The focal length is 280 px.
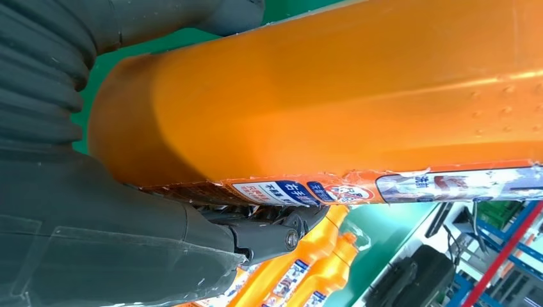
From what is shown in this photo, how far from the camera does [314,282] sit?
1.350ft

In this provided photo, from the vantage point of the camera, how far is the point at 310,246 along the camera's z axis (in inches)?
13.16

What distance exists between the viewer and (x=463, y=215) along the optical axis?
102.3 cm

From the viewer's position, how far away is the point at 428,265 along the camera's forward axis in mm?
832

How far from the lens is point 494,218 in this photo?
2.266 meters

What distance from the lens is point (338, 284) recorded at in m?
0.420

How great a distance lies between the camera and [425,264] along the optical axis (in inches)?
32.87

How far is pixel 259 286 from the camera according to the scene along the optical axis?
0.321 metres

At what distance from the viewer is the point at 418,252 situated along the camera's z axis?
2.813ft
